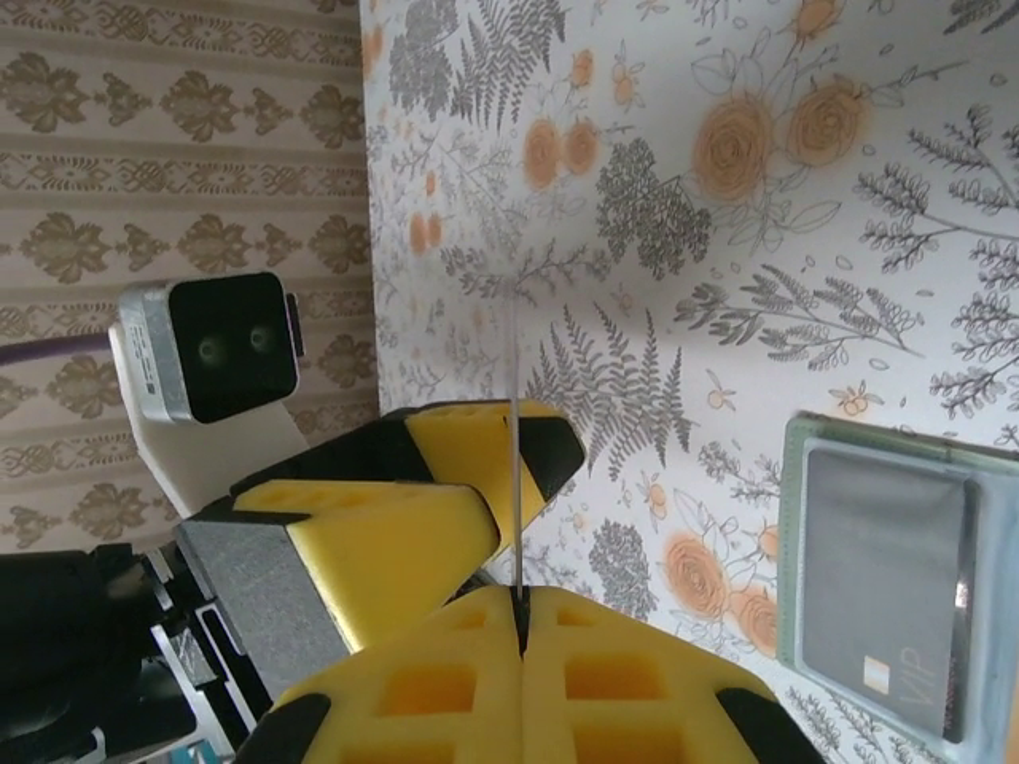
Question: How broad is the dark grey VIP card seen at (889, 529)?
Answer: Around 5.6 cm across.

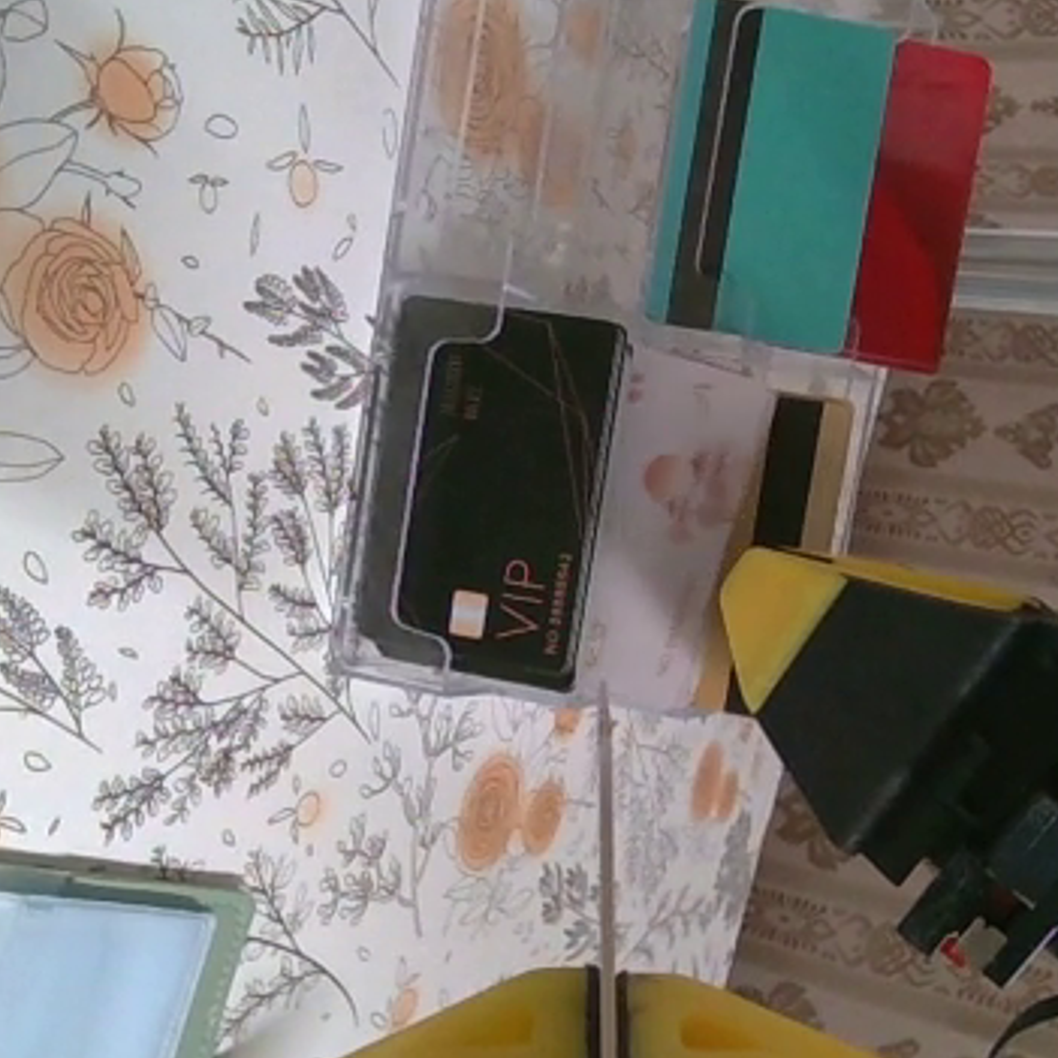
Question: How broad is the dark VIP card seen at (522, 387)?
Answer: Around 4.6 cm across.

